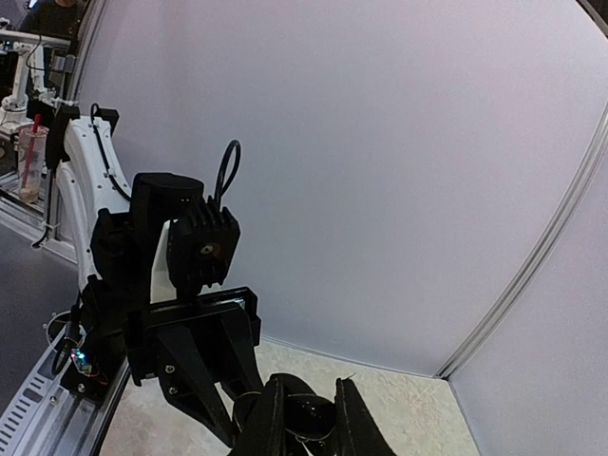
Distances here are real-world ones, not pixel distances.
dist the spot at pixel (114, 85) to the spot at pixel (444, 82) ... 56.9 cm
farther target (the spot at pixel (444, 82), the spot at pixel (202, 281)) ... the spot at pixel (444, 82)
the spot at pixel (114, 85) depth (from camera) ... 45.7 cm
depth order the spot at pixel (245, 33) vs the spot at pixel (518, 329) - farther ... the spot at pixel (518, 329)
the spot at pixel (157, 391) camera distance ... 40.5 cm
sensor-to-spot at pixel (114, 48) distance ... 43.2 cm
